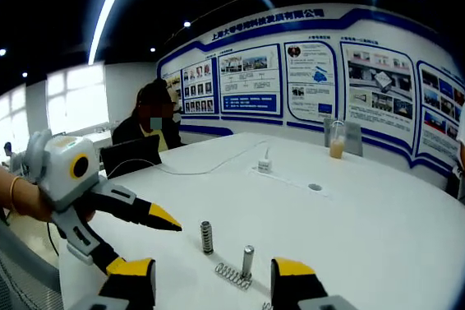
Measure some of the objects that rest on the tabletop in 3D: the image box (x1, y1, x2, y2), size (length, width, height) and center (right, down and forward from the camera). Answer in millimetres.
1. metal pin: [242, 245, 255, 277], [11, 9, 57], [21, 133, 180] mm
2. metal spring: [200, 221, 214, 254], [15, 11, 56], [-35, 121, 225] mm

